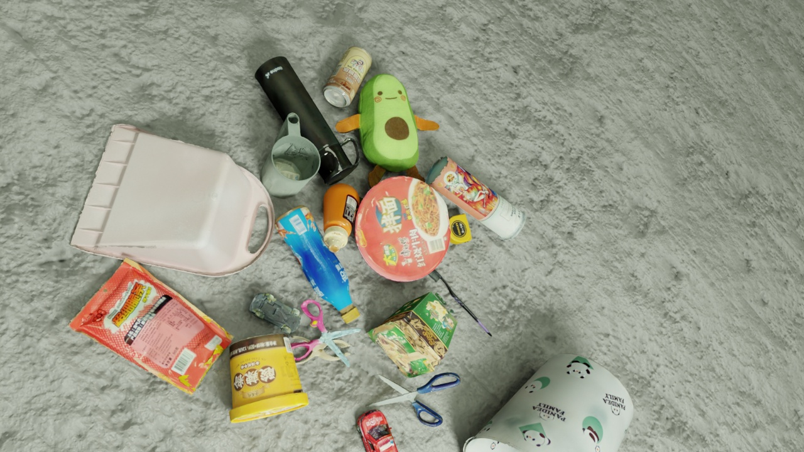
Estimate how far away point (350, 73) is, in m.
1.101
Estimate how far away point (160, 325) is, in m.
0.836
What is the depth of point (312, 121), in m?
1.016
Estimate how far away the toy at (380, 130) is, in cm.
112.1
